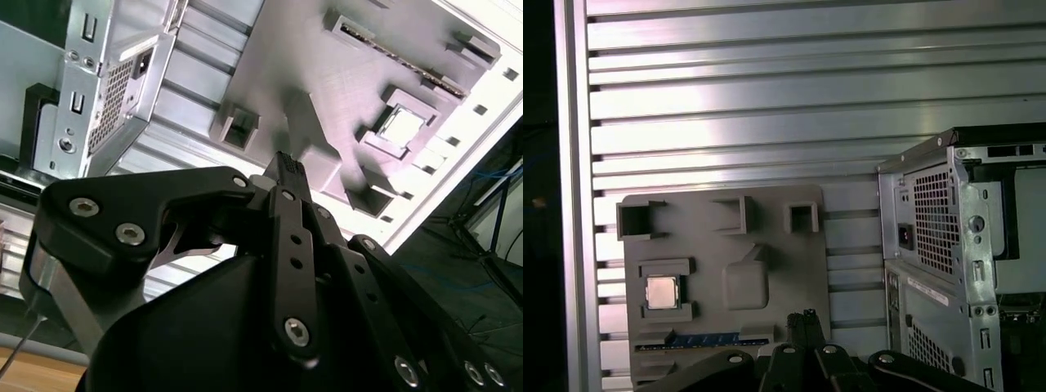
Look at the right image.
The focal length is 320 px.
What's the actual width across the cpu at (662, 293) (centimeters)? Approximately 3.4 cm.
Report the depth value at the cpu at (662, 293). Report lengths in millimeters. Approximately 336 mm.
